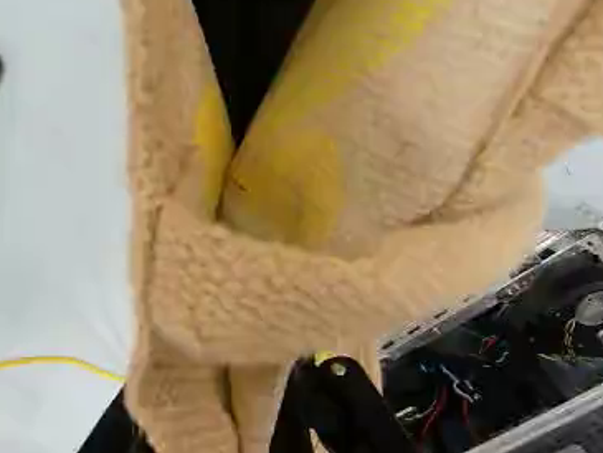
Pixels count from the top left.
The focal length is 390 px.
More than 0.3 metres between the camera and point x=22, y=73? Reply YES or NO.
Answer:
YES
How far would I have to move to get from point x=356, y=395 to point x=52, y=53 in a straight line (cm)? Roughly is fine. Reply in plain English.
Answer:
The Euclidean distance from point x=356, y=395 to point x=52, y=53 measures 64 centimetres.
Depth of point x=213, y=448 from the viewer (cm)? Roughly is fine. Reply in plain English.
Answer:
In this image, the depth of point x=213, y=448 is roughly 9 centimetres.
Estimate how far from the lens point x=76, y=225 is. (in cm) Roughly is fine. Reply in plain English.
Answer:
From where the picture was taken, point x=76, y=225 is about 65 centimetres away.
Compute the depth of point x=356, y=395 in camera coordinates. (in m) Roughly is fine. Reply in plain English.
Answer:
Point x=356, y=395 is at a depth of 0.12 metres.
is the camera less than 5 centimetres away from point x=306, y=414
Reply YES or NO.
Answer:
NO
